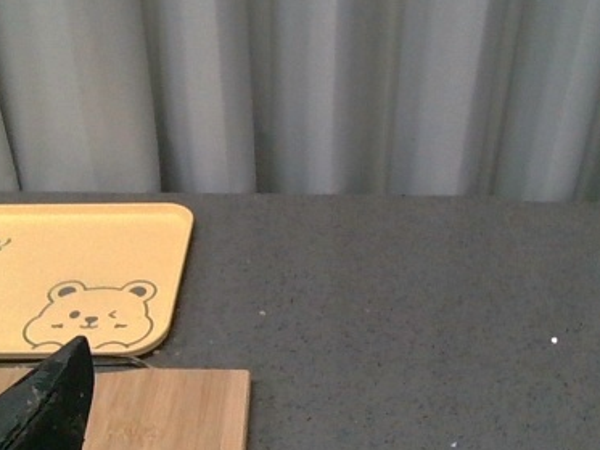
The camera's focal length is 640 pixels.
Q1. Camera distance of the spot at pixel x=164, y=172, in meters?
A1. 0.761 meters

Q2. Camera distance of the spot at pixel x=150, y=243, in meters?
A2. 0.648 meters

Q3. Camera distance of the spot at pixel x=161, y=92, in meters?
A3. 0.703 meters

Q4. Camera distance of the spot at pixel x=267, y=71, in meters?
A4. 0.706 meters

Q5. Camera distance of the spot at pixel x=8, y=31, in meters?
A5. 0.648 meters

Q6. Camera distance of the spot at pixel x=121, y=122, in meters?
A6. 0.692 meters

